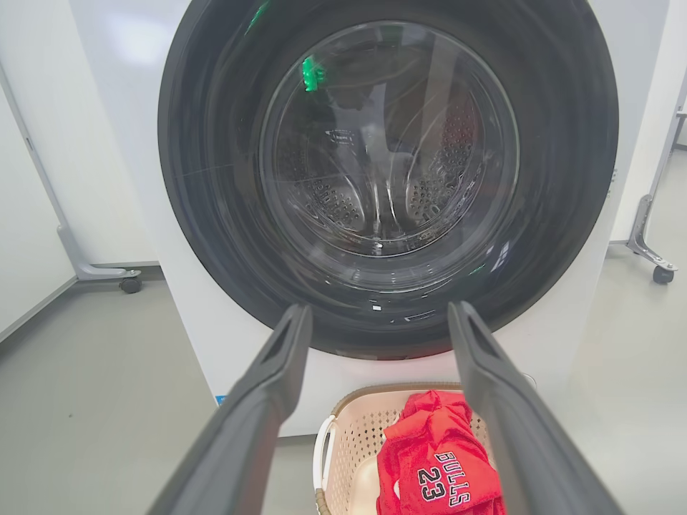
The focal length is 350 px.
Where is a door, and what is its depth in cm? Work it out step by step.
Pixel: (215, 178)
Opposite edges: (164, 180), (609, 180)
Size in pixels = 609 - 164 = 445 px
True size ≈ 46.4 cm
Depth = focal length · true size / size in pixels = 350 · 46.4 / 445 = 36.5 cm
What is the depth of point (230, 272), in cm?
42.3
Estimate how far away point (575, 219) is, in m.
0.385
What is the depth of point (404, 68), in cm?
36.7
